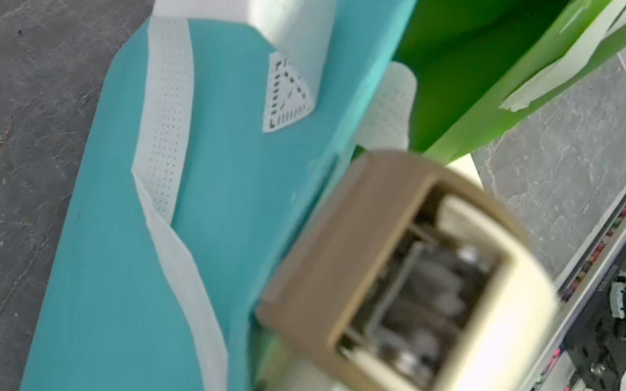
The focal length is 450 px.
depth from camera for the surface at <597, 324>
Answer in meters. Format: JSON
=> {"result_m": 0.519}
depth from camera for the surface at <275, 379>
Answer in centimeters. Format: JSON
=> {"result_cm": 7.9}
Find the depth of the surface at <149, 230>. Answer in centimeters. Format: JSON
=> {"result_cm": 13.7}
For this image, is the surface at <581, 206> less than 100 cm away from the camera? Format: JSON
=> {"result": true}
